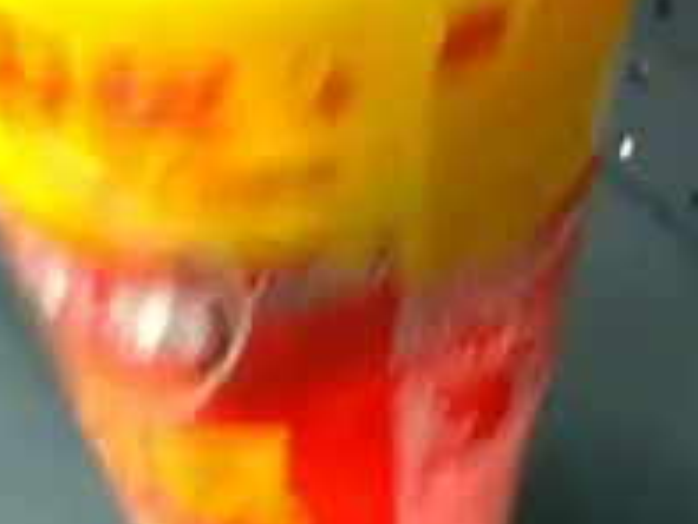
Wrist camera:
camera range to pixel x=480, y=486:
0.155 m
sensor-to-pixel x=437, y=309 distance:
0.108 m
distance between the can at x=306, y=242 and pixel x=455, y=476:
0.062 m
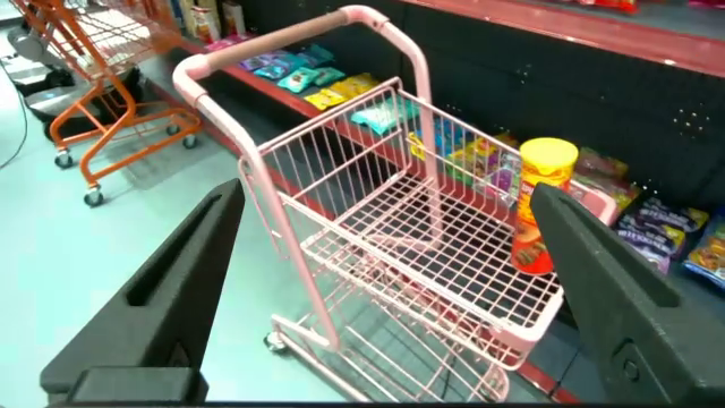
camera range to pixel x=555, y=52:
0.848 m
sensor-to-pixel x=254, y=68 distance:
1.309 m
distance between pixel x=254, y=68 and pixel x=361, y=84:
0.406 m
